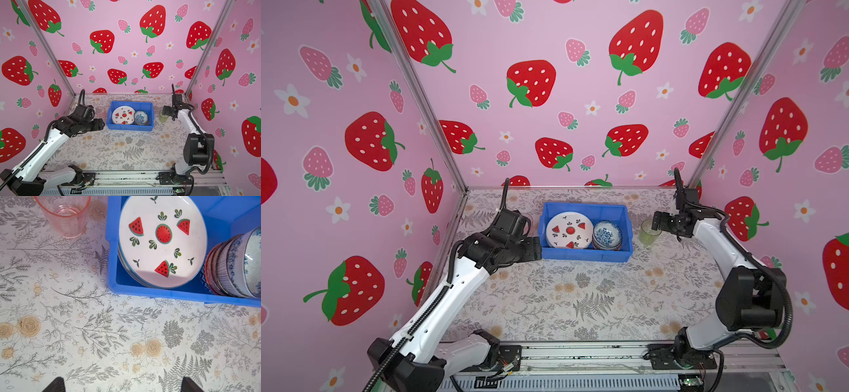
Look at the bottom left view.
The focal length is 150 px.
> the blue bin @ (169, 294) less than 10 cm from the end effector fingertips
No
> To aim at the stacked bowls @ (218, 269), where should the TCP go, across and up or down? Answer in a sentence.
Adjust 19 cm to the right and 1 cm up.
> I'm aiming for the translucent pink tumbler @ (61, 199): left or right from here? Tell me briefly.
The translucent pink tumbler @ (61, 199)? left.
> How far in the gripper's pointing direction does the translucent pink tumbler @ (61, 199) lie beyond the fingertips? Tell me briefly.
30 cm or so.
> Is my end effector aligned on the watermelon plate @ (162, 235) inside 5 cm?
No
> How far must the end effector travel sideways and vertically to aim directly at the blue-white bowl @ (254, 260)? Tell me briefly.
28 cm to the right and 2 cm up, roughly.
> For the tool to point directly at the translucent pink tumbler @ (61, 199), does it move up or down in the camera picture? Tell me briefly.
Up from the camera's view.
